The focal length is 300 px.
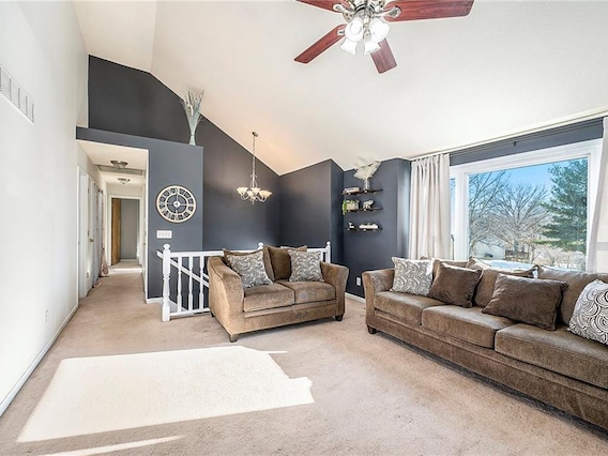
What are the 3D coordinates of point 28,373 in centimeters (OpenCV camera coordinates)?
(-220, 116, 233)

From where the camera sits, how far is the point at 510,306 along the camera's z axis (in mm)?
2543

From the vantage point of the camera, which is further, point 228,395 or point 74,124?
point 74,124

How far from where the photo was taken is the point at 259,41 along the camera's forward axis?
371 cm

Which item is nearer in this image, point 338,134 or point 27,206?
point 27,206

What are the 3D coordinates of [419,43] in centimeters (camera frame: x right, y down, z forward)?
(109, -175, 287)

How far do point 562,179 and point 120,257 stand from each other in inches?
459

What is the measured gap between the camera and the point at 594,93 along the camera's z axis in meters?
2.65

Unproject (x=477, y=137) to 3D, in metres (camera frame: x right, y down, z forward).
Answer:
(2.09, -1.09, 3.65)

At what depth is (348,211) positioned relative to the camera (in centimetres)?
539

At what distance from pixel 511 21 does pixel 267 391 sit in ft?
11.3

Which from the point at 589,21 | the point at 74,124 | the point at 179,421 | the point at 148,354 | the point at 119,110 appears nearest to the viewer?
the point at 179,421

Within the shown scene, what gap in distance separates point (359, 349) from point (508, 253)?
2230mm

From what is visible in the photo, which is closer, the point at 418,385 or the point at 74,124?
the point at 418,385

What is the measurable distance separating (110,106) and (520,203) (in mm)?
6765

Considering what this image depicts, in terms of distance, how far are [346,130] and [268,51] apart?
5.03 ft

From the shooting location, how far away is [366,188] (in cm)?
499

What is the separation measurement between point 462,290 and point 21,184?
3.92 m

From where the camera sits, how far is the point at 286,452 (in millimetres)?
1636

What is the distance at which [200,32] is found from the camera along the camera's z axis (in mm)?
4078

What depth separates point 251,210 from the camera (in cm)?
703

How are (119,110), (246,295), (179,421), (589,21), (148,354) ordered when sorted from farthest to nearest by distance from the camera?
(119,110), (246,295), (148,354), (589,21), (179,421)

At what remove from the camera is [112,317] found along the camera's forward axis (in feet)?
12.8
